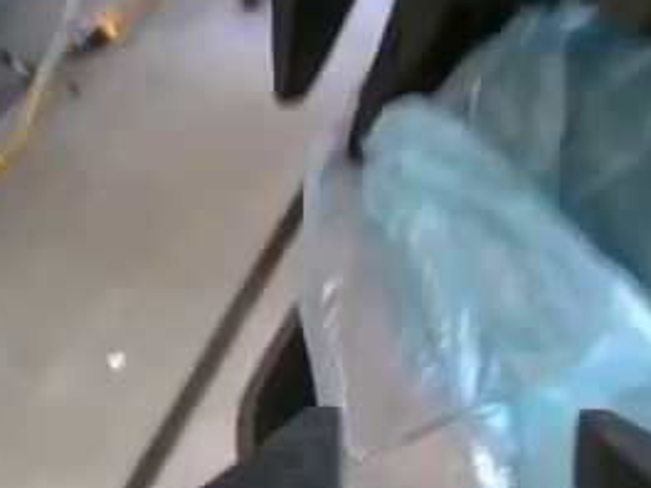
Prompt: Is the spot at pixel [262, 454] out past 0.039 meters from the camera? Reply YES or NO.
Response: YES

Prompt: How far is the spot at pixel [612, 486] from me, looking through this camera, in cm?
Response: 8.5

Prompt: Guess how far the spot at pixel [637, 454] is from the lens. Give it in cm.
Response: 8.3

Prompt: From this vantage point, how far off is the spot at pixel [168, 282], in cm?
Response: 212.1

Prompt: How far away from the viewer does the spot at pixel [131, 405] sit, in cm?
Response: 189.7

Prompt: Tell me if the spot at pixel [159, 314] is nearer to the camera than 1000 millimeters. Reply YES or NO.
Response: NO

